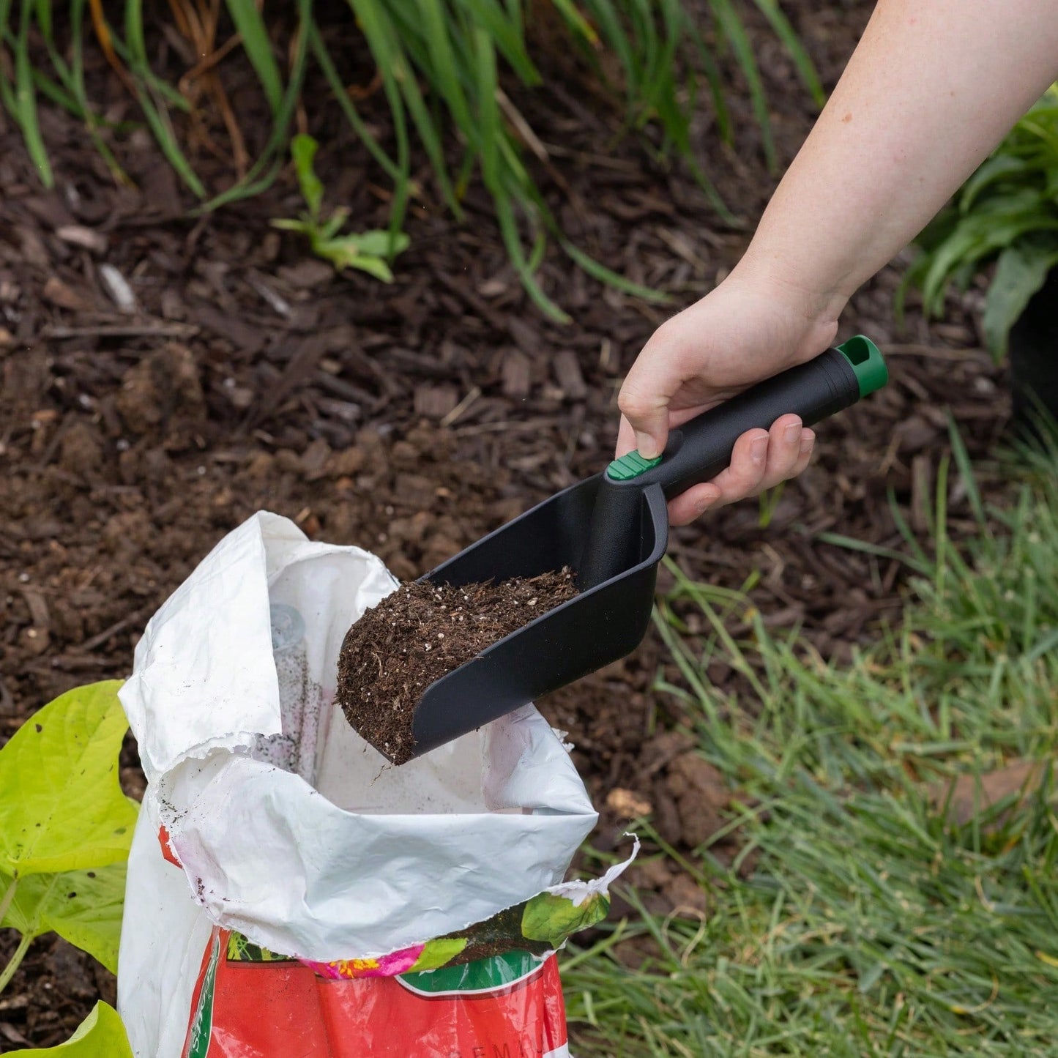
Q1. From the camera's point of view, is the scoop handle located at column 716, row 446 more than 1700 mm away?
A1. nope

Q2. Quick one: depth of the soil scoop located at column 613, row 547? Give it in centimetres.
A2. 90.1 cm

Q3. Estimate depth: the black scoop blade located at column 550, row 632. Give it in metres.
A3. 0.852 m

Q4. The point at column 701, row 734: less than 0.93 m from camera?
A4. nope

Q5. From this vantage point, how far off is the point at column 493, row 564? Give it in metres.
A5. 0.936 m

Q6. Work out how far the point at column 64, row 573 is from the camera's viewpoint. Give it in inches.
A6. 44.5 in

